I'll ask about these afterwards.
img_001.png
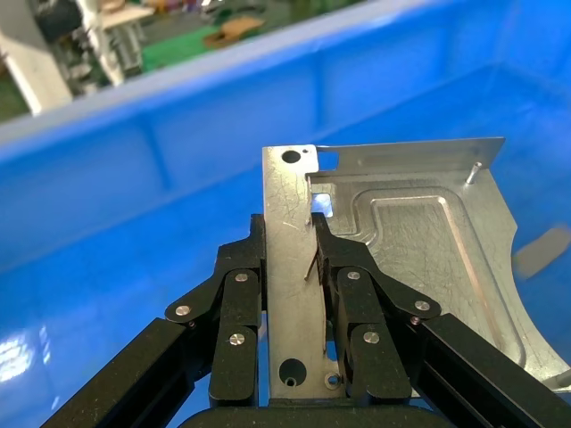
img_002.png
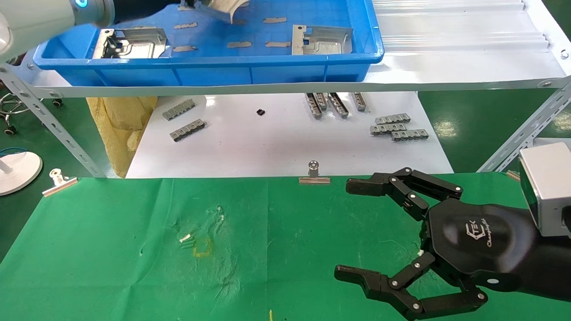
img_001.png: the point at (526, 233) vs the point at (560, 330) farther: point at (526, 233)
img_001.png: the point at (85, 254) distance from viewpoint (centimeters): 24.2
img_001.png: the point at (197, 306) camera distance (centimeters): 10.9
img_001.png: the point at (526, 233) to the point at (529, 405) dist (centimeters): 20.0
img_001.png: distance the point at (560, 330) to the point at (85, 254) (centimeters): 27.5
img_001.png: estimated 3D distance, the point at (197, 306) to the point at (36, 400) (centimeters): 14.3
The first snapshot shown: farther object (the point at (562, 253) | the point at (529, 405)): point at (562, 253)
